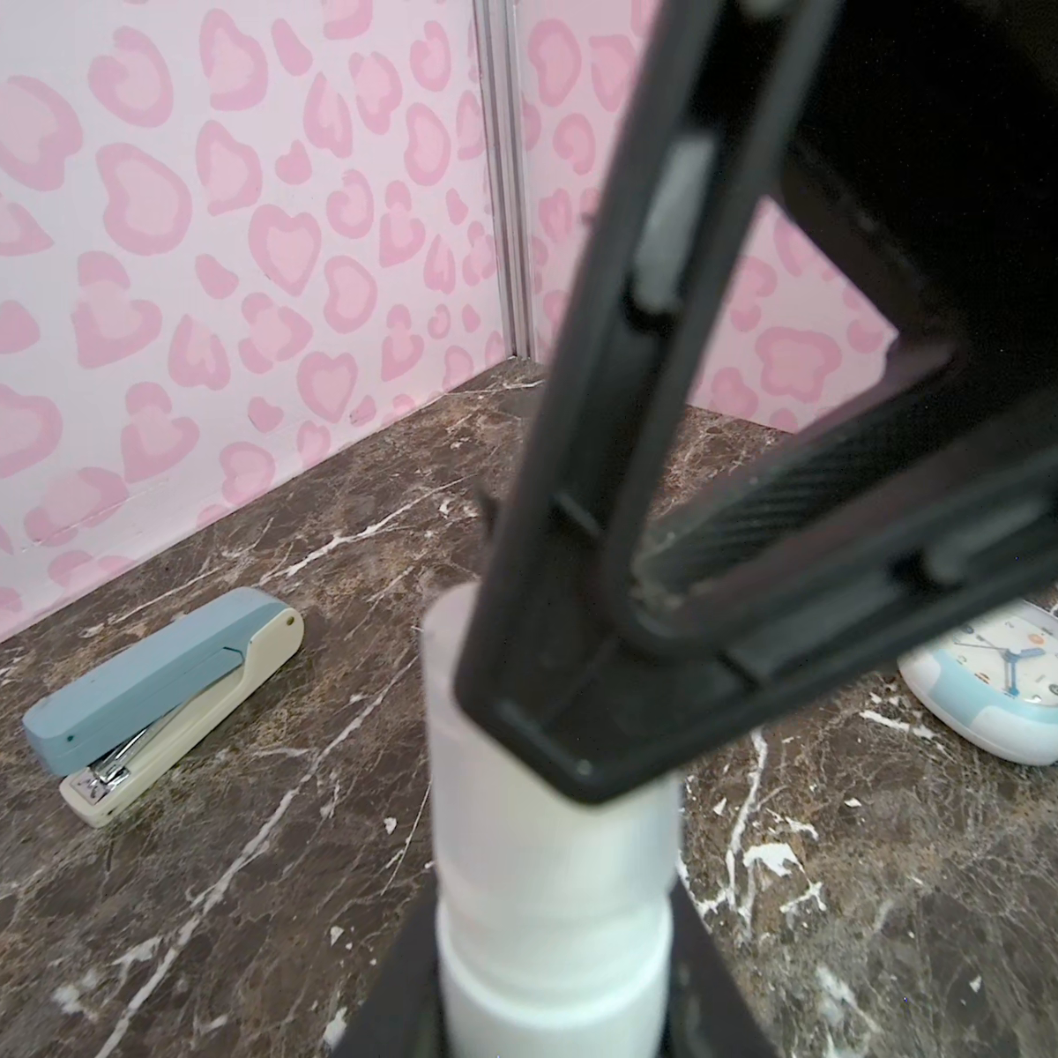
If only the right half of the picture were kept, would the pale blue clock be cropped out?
No
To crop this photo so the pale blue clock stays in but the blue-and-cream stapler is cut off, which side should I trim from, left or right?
Left
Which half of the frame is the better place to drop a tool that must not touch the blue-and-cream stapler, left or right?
Right
